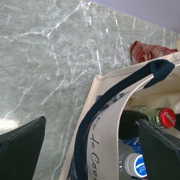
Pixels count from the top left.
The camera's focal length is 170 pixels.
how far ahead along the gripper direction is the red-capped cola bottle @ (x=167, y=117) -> 0.038 m more.
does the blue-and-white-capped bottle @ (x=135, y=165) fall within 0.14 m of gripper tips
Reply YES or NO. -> YES
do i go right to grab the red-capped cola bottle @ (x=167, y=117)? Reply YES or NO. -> YES
